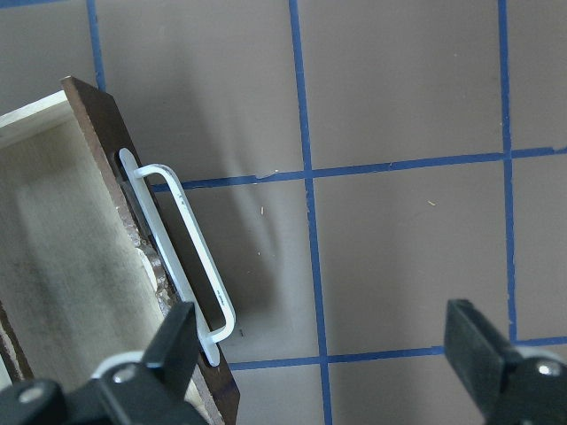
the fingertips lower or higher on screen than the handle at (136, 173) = Lower.
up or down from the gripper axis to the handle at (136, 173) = Up.
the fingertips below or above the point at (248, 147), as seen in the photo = Below.
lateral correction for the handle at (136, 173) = Left.
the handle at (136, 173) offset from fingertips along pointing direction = 20 cm.
